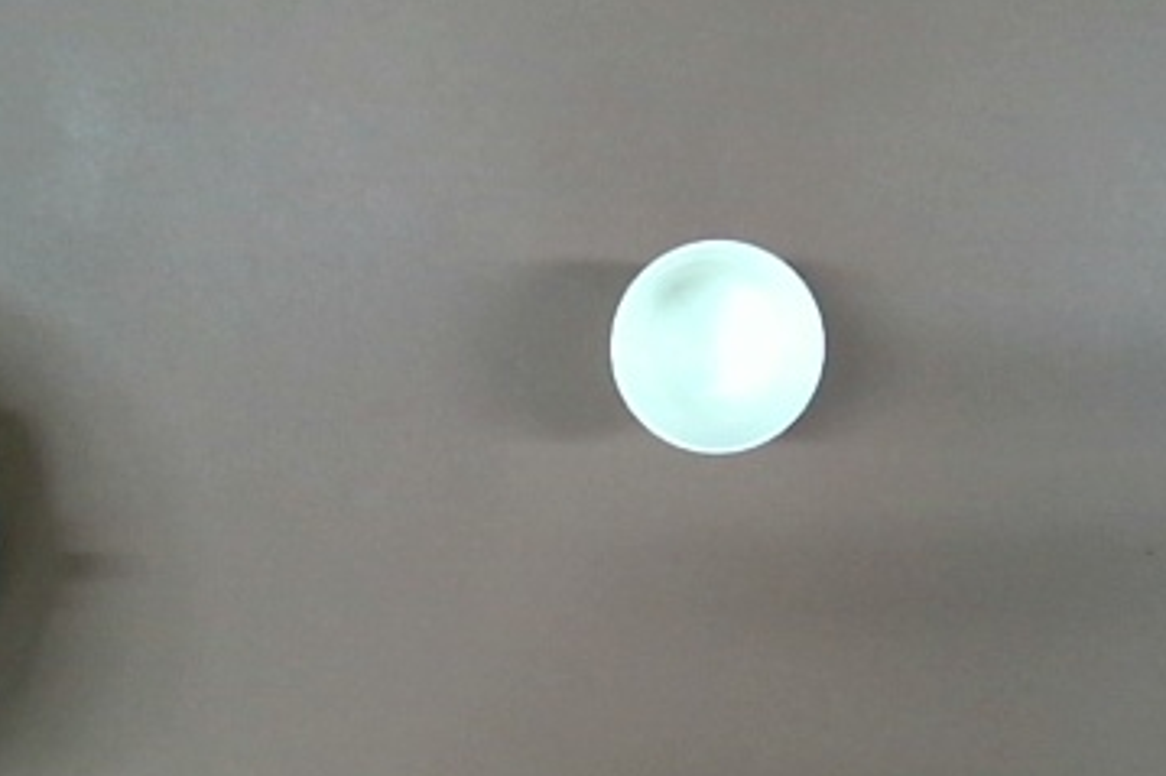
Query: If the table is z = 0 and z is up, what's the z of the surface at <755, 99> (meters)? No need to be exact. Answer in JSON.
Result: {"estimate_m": 0.00}
